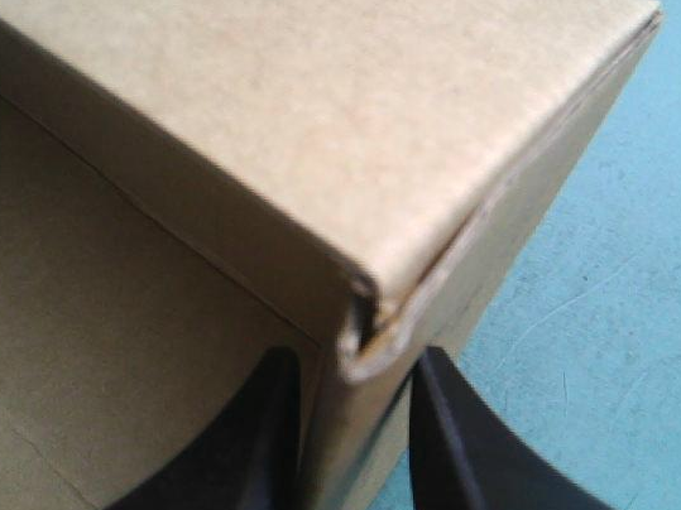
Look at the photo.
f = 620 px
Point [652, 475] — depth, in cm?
25.8 centimetres
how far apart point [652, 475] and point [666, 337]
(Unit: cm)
6.4 centimetres
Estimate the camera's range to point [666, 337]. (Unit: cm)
28.9 centimetres
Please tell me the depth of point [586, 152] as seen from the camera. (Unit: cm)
34.1 centimetres
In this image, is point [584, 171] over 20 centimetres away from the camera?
Yep
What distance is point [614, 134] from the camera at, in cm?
34.9 centimetres
